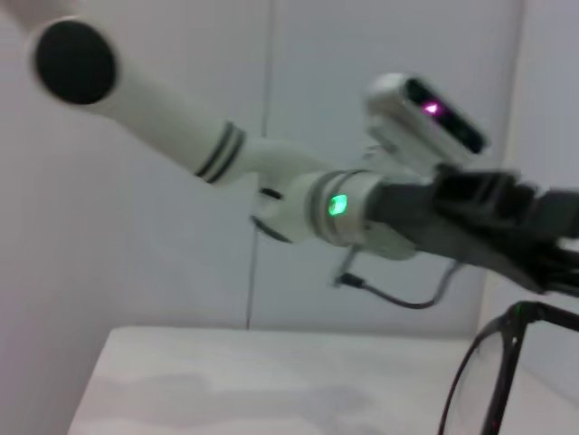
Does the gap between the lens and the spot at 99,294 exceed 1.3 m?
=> No
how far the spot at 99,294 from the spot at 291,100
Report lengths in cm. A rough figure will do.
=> 35 cm
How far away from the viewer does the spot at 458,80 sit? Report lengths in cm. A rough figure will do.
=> 74 cm
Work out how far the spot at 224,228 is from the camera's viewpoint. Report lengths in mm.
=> 722 mm
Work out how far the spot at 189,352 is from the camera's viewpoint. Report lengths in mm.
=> 643 mm
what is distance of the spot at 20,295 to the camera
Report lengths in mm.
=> 689 mm
